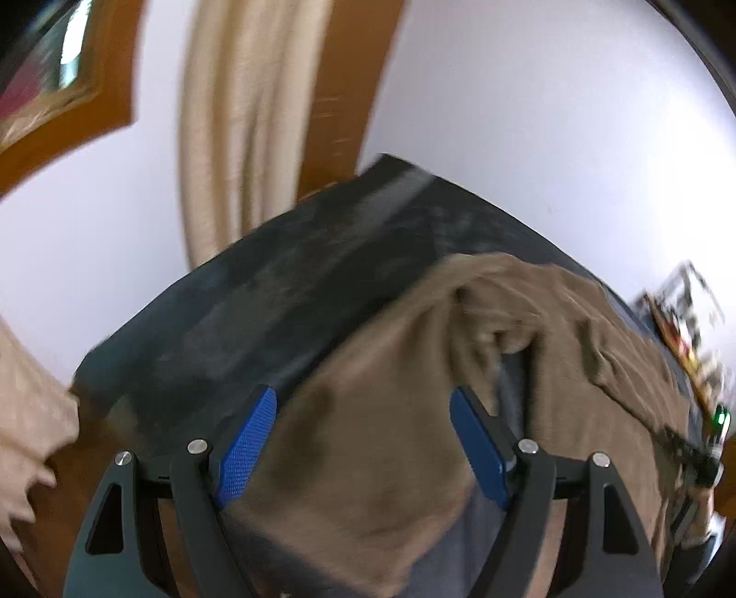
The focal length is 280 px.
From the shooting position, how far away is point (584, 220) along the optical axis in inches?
48.69

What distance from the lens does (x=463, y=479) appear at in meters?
0.165

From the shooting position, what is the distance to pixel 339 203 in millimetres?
383

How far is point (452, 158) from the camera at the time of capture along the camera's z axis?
1402 millimetres

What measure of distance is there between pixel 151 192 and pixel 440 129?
1448 mm

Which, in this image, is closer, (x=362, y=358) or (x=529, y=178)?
(x=362, y=358)

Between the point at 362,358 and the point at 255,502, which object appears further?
the point at 362,358

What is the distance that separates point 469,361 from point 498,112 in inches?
61.12

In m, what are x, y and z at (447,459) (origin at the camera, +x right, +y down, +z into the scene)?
(0.058, 0.101, 0.173)

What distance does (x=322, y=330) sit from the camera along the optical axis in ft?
0.783

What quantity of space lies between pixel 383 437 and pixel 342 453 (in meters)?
0.030

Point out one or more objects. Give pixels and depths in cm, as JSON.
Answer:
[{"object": "dark cover", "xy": [276, 299], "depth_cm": 24.6}]

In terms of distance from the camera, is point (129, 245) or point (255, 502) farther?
point (129, 245)

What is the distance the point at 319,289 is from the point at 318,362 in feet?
0.259

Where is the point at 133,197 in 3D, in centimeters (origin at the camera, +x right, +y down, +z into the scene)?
(-60.7, -30.8, 51.6)

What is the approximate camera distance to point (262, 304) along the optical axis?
23.8cm

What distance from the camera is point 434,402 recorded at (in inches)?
7.88

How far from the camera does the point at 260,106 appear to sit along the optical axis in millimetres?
575
